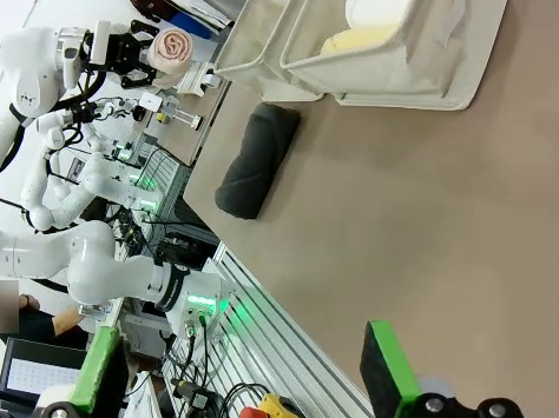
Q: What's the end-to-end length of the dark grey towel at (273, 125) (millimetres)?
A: about 207 mm
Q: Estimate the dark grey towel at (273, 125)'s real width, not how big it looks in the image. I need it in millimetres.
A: about 70 mm
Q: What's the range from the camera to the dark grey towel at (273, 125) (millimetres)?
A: about 718 mm
